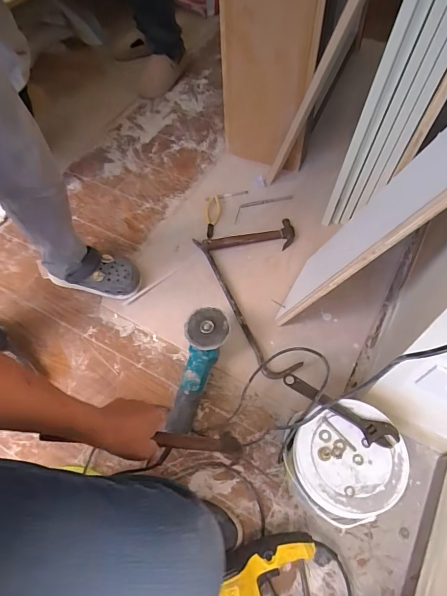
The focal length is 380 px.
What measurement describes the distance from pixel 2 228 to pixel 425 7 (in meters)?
1.127

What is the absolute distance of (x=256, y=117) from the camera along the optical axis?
1277 millimetres

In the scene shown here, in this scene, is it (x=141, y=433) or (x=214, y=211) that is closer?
(x=141, y=433)

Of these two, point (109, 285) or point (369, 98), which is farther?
point (109, 285)

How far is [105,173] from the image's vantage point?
123.7cm

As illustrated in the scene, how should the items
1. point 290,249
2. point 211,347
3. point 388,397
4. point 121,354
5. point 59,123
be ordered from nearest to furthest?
1. point 388,397
2. point 211,347
3. point 121,354
4. point 290,249
5. point 59,123

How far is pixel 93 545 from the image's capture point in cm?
30.2

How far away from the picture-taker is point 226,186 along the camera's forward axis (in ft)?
3.741

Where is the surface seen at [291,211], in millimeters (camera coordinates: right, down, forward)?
(196, -248, 1101)

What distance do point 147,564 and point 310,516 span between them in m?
0.532

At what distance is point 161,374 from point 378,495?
1.661ft

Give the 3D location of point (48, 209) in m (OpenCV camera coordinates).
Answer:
(-0.363, -0.184, 0.795)

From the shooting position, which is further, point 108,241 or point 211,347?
point 108,241

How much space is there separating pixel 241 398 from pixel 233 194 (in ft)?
1.973

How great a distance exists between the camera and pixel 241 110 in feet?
4.142

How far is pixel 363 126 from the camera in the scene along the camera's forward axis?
2.808 feet

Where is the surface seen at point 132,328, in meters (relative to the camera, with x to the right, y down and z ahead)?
(-0.226, 0.075, 0.955)

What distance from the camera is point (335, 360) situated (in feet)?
2.866

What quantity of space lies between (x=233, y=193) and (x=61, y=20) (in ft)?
3.314

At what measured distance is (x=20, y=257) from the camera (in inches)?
42.22

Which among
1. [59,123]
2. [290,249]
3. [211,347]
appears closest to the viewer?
[211,347]

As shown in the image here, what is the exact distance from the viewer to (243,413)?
2.772 feet

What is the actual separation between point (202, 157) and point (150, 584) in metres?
1.164
